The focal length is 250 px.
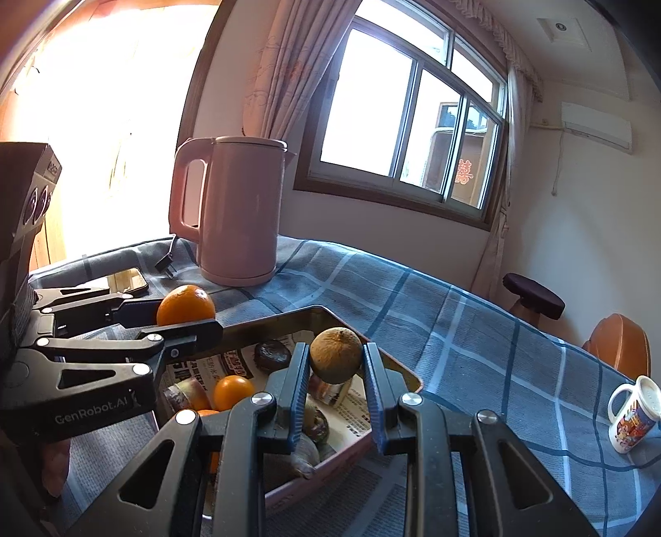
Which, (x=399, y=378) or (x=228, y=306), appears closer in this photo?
(x=399, y=378)

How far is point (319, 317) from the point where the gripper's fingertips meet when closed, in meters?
0.15

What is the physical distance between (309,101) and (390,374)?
1172 mm

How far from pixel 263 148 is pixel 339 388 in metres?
0.32

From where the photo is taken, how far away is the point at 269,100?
75.7 cm

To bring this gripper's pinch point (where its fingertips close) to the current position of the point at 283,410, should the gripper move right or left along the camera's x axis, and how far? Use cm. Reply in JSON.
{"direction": "left", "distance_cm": 1.7}

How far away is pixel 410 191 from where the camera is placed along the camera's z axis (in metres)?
1.45

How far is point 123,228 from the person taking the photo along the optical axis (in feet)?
2.63

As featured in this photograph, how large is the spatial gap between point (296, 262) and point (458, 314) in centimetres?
28.7

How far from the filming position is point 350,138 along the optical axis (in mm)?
1171

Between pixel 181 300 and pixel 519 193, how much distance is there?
2663mm

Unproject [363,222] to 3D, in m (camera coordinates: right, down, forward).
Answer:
(0.160, -0.334, 1.328)

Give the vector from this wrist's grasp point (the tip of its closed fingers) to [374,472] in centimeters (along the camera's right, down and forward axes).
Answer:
(3.0, 10.6, 2.3)

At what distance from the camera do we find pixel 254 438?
0.197 feet

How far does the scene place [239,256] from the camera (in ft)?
1.20

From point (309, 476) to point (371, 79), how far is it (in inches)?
60.92

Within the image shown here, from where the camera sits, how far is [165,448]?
0.165 feet

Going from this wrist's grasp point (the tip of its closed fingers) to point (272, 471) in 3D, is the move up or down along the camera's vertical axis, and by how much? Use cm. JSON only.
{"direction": "down", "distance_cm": 6.1}

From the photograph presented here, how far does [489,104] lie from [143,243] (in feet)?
7.76

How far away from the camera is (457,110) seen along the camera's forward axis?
4.453ft

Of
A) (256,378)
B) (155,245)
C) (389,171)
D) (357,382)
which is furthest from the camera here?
(389,171)

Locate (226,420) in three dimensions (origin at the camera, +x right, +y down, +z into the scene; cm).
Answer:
(-3.5, 4.5, 7.0)

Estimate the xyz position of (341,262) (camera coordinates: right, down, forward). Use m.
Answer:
(0.014, -0.037, 0.427)

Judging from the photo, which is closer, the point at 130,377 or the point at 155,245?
the point at 130,377

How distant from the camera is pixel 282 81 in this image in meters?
0.74

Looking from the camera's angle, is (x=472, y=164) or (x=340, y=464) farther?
(x=472, y=164)

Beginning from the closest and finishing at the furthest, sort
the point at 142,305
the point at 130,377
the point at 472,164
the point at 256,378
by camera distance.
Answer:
the point at 130,377 → the point at 142,305 → the point at 256,378 → the point at 472,164
